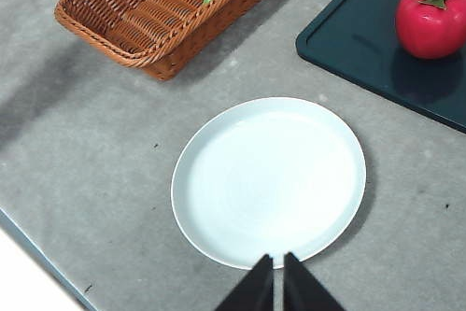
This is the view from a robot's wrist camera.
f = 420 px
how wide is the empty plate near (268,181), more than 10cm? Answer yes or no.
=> Yes
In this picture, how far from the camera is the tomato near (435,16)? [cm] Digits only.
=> 39.7
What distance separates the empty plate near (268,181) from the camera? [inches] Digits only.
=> 16.0
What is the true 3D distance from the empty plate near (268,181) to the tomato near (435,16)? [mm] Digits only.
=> 221
